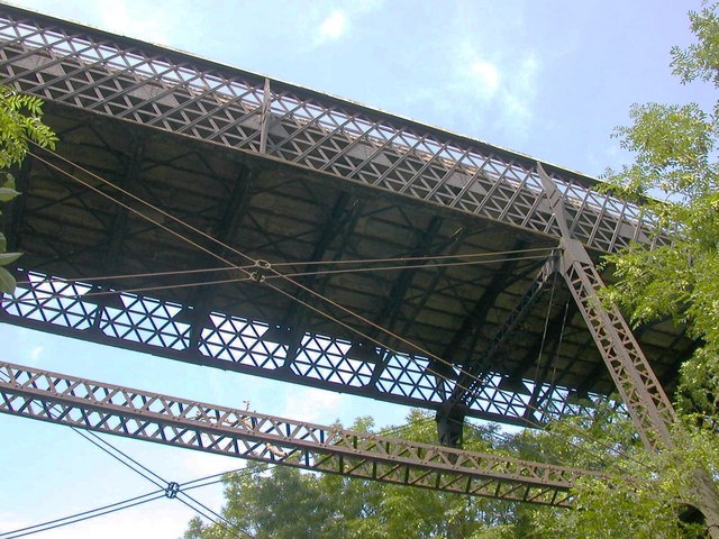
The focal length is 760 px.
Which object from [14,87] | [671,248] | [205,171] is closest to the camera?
[671,248]

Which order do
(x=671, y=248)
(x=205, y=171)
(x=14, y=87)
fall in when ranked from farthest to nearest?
(x=205, y=171)
(x=14, y=87)
(x=671, y=248)

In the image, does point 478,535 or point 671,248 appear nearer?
point 671,248

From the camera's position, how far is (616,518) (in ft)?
36.5

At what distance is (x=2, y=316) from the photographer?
56.6 feet

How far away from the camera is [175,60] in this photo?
16.4 metres

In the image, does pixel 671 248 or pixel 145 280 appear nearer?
pixel 671 248

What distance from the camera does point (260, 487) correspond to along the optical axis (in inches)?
850

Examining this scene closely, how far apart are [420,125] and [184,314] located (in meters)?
7.38

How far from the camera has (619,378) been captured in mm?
13633

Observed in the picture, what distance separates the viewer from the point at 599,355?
870 inches

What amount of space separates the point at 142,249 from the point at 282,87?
5.27 metres

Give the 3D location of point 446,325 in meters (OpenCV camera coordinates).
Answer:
(2.39, 1.52, 20.77)

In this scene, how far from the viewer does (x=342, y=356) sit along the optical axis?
65.0 feet

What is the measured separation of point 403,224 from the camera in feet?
59.0

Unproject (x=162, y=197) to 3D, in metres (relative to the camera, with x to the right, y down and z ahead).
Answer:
(-4.51, -1.66, 17.33)

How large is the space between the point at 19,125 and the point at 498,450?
49.8ft

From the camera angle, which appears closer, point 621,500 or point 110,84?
point 621,500

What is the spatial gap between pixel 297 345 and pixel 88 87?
314 inches

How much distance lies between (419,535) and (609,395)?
24.3 ft

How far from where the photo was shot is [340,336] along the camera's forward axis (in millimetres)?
20094

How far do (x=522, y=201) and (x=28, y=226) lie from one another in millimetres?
11555

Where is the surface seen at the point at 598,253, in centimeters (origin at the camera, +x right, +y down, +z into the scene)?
(560, -38, 1778)
